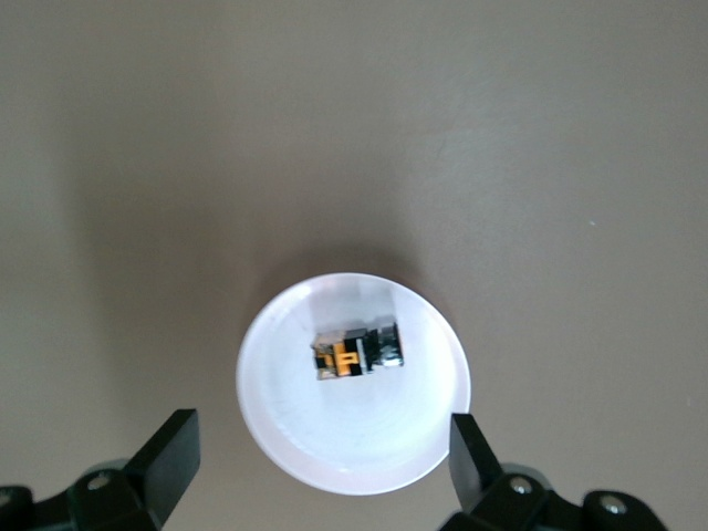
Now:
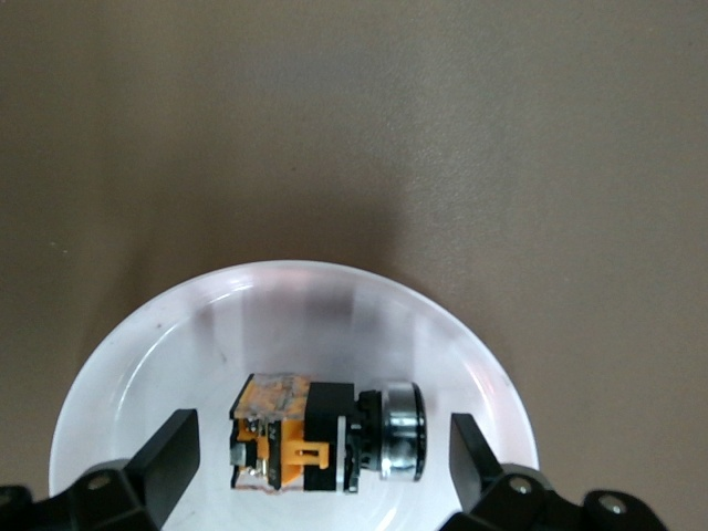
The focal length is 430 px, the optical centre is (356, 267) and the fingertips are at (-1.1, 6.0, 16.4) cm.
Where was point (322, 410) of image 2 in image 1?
[351, 338]
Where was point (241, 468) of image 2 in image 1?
[320, 370]
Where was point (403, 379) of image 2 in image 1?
[389, 321]
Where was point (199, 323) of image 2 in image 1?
[289, 314]
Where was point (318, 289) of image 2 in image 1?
[342, 287]
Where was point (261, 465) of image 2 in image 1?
[328, 367]
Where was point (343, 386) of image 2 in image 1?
[361, 329]
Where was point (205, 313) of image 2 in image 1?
[291, 308]
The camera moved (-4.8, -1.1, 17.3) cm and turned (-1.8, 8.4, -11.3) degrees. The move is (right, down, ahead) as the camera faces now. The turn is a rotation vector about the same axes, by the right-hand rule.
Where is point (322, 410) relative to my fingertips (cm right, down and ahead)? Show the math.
Match in image 1: (351, 338)
Lens distortion: small
Without the rotation = (351, 338) rotated by (1.8, -8.4, 11.3) degrees = (275, 317)
Parallax in y = 317 − 410 = -93 px
Pixels from centre = 317 − 267 = 50 px
Depth = (focal length × move down − pixels from centre × move ahead) ÷ parallax = (430 × (-1.1) − 50 × 17.3) ÷ (-93) = (-473 − 865) ÷ (-93) = -1338 ÷ (-93) = 14.4 cm
Right of the camera = (x − centre x) × depth ÷ focal length = (322 − 356) × 14.4 ÷ 430 = -1.1 cm
Down from the camera = (y − centre y) × depth ÷ focal length = (410 − 267) × 14.4 ÷ 430 = 4.8 cm
Offset = (right, down, depth) − fingertips = (-1.1, 4.8, 14.4) − (-1.1, 6.0, 16.4) = (0.0, -1.2, -2.0) cm
Between the fingers? maybe
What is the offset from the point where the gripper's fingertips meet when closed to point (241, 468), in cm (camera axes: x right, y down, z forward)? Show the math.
Match in image 1: (320, 370)
Lens distortion: small
Without the rotation = (320, 370) rotated by (1.8, -8.4, 11.3) degrees = (237, 343)
Parallax in y = 343 − 468 = -125 px
Pixels from centre = 343 − 267 = 76 px
Depth = (focal length × move down − pixels from centre × move ahead) ÷ parallax = (430 × (-1.1) − 76 × 17.3) ÷ (-125) = (-473 − 1314.8) ÷ (-125) = -1787.8 ÷ (-125) = 14.3 cm
Right of the camera = (x − centre x) × depth ÷ focal length = (241 − 356) × 14.3 ÷ 430 = -3.8 cm
Down from the camera = (y − centre y) × depth ÷ focal length = (468 − 267) × 14.3 ÷ 430 = 6.7 cm
Offset = (right, down, depth) − fingertips = (-3.8, 6.7, 14.3) − (-1.1, 6.0, 16.4) = (-2.7, 0.7, -2.1) cm
Between the fingers? maybe
